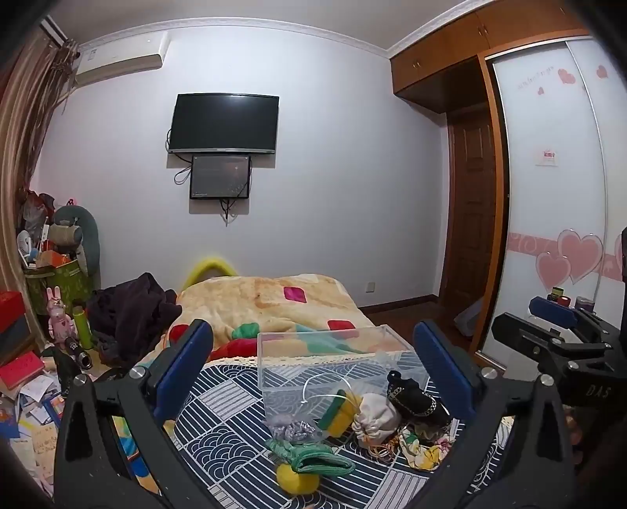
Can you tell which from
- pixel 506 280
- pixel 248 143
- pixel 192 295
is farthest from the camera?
pixel 248 143

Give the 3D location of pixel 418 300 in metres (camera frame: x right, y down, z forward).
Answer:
(1.087, 0.488, 2.306)

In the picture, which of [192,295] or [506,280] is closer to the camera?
[192,295]

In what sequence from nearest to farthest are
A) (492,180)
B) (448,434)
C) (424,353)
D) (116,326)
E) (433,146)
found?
(424,353), (448,434), (116,326), (492,180), (433,146)

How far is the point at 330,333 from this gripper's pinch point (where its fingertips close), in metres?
0.332

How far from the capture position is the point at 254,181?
1.560 meters

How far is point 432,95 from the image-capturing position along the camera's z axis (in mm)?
1649

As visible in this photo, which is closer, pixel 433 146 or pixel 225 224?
pixel 225 224

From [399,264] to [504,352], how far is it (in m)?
1.287

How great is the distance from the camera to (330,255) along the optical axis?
186.8 cm

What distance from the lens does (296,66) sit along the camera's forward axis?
57.97 inches

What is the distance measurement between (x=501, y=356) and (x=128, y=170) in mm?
2681

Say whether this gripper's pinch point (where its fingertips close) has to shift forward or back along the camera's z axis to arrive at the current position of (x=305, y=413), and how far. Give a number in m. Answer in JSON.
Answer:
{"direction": "forward", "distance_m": 0.149}

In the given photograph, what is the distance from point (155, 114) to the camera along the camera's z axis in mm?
1202

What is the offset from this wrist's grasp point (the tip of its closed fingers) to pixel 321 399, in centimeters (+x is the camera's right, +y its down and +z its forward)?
(1.1, 15.8, 14.6)

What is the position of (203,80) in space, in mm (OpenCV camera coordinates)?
(-798, -1248, 1266)

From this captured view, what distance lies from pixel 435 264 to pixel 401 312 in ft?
2.181

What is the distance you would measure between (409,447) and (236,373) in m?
0.319

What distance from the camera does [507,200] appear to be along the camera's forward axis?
1.020 m

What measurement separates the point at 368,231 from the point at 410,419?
1.779 metres

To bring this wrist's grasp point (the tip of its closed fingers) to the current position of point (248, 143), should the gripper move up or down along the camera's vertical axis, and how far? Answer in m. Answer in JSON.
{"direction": "up", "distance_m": 0.757}

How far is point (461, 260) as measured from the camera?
200.1cm

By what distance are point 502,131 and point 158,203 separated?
7.241 ft

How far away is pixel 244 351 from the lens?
556mm

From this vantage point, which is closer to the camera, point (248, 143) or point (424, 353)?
point (424, 353)

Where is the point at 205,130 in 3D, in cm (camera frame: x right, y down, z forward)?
(-70.2, -79.7, 130.8)

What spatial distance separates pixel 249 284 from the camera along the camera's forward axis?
91.6cm
